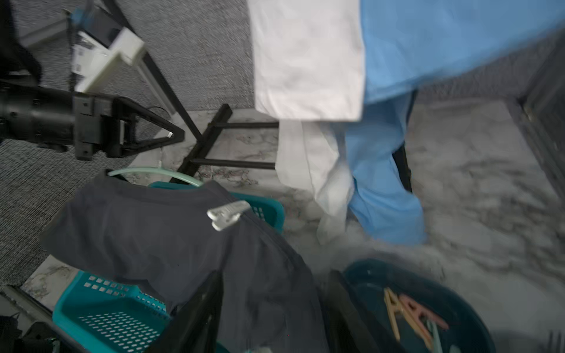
Relative to where the hand is now, is the teal basket @ [114, 319] left or right?
left
which way in the cam pic up or down so the jaws face the teal basket @ [114, 319]
down
